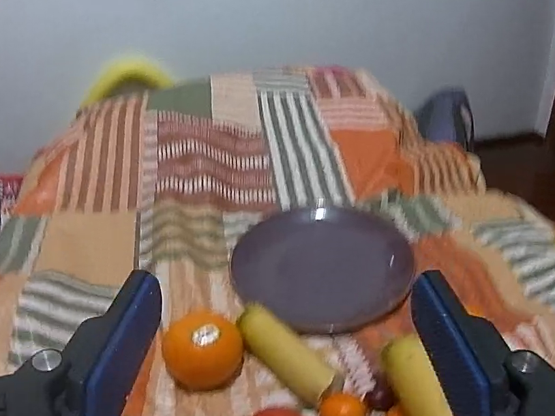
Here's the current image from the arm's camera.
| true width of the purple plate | 0.19 m. |
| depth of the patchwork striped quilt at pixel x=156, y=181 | 0.55 m. |
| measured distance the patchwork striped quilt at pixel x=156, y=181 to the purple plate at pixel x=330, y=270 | 0.27 m. |
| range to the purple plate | 0.42 m. |
